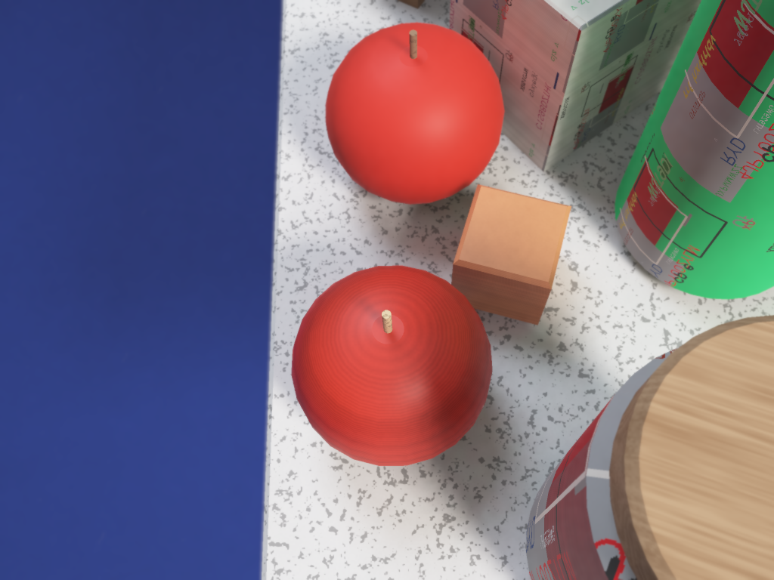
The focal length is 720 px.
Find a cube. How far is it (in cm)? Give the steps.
Position in the image: (509, 253)
Opposite edges: (493, 313), (522, 195)
Apparent size = √((522 - 493)² + (313 - 195)²) = 122 px
True size ≈ 4.3 cm
Distance = focal length × true size / apparent size = 720 × 4.3 / 122 = 25.4 cm
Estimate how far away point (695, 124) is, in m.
0.198
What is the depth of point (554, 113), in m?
0.255
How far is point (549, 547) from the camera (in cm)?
18.0
